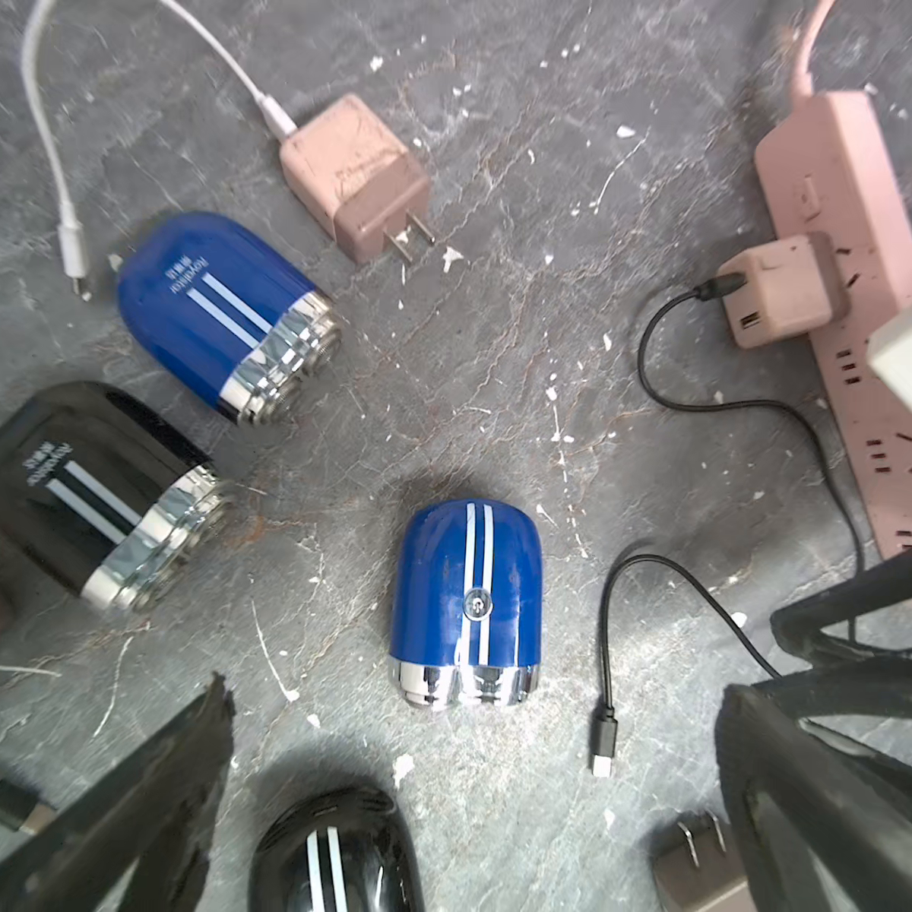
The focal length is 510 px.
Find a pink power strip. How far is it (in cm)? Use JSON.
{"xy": [823, 163], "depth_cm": 23.4}
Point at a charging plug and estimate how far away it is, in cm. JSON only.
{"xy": [793, 296], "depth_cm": 22.6}
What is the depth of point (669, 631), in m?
0.23
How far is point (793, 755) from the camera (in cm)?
7.2
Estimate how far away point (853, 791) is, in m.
0.06
